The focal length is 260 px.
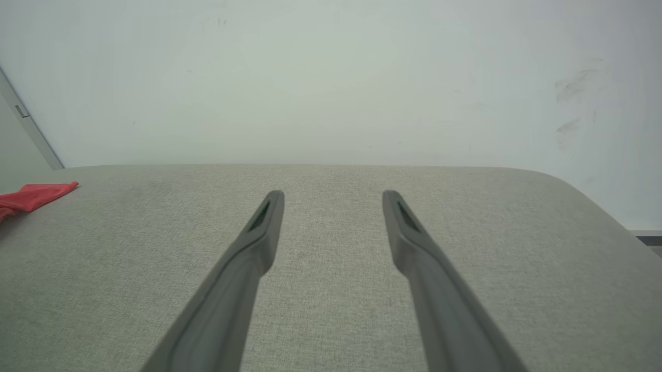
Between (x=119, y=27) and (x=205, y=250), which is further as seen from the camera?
(x=119, y=27)

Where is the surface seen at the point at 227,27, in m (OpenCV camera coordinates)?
(-0.209, -0.320, 0.511)

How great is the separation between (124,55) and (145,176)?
32.5 cm

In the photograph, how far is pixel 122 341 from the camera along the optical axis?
0.209 metres

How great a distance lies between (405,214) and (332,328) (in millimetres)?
165

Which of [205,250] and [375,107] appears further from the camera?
[375,107]

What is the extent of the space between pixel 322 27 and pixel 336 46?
0.148 ft

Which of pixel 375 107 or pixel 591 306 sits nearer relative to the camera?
pixel 591 306

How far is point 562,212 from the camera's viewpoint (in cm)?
33.0

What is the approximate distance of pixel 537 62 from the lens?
18.97 inches

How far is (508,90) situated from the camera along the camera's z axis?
514mm

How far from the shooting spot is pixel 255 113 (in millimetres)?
596

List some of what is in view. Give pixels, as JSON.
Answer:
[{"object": "garment", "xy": [30, 196]}]

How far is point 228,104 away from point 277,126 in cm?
12.5

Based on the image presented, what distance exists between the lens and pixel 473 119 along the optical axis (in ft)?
1.811

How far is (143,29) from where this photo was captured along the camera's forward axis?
529 millimetres

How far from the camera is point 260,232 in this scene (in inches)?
3.35

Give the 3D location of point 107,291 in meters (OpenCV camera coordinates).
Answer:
(-0.226, 0.110, 0.248)
